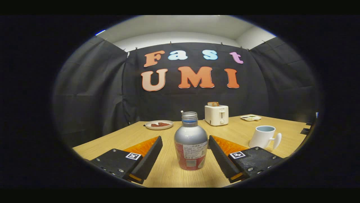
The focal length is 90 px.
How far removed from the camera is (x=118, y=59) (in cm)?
73.5

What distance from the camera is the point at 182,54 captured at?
79.6cm

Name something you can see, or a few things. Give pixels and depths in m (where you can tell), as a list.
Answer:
- white plate (159, 124)
- silver bottle (190, 143): 0.143 m
- white toaster (216, 115): 0.533 m
- white cup (264, 136)
- wooden table (169, 169): 0.174 m

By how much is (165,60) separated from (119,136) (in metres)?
0.857

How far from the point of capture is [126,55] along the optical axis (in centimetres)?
84.7

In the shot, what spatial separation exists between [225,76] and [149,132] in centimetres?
83.6

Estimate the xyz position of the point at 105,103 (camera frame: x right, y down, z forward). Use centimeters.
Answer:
(-72.5, -1.8, 65.0)

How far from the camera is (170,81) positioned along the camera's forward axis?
0.836 meters

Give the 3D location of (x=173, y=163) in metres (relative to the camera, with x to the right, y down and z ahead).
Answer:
(-0.023, 0.180, 0.197)

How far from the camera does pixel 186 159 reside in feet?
0.495

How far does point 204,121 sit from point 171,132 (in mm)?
332

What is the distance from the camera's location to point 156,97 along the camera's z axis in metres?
0.869

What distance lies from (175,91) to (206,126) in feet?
1.499

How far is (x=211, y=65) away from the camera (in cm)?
77.6

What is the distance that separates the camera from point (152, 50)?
0.820 m
